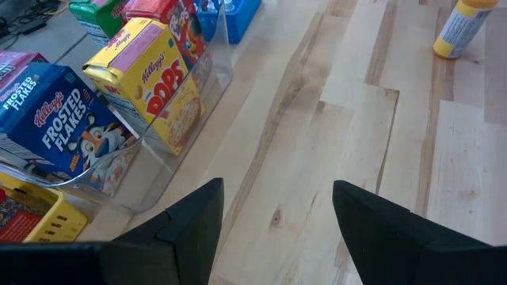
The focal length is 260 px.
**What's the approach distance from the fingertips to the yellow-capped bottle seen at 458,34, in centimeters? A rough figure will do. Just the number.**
23

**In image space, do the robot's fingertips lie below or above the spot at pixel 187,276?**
above

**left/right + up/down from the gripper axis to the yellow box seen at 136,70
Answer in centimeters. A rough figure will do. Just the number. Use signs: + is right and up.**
[-11, 4]

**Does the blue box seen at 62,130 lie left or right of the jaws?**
left

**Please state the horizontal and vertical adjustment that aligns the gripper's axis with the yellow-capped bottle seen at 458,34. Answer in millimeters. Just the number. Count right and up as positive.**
[226, 76]

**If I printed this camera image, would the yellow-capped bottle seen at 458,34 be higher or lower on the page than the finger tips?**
higher

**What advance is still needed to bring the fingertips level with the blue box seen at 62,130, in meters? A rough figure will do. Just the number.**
0.11

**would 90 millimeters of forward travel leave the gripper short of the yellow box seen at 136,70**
yes

